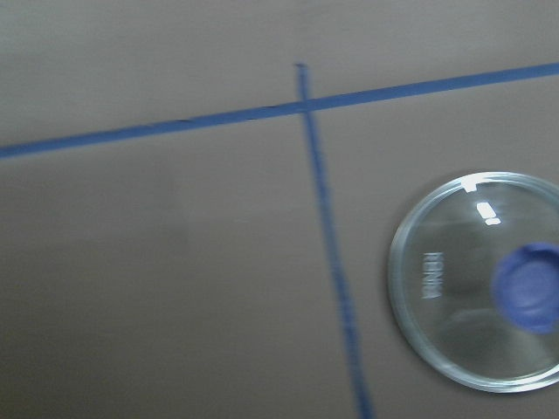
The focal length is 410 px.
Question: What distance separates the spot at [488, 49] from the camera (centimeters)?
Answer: 33.4 cm.

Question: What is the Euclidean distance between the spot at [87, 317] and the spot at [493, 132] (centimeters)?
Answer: 36.2 cm.

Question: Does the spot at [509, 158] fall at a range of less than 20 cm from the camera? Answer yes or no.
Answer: No.

